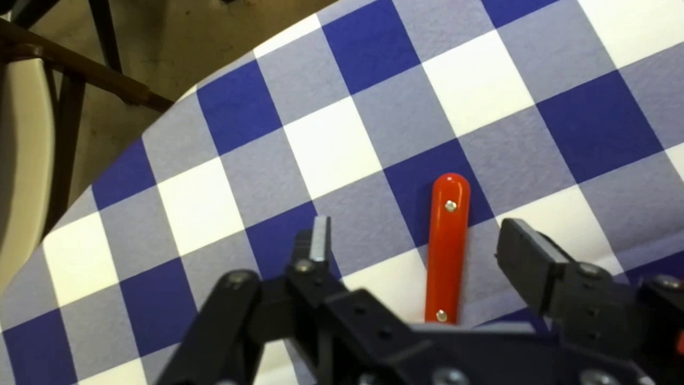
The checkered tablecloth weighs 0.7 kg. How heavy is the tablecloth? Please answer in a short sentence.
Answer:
The tablecloth weighs 0.7 kg.
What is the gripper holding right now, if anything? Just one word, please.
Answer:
Nothing
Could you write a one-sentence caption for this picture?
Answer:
A black gripper hovers over a red-handled object on a blue and white checkered tablecloth.
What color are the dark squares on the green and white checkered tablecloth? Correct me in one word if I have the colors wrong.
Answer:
Blue
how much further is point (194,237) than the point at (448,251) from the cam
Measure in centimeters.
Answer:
roughly 3.7 cm
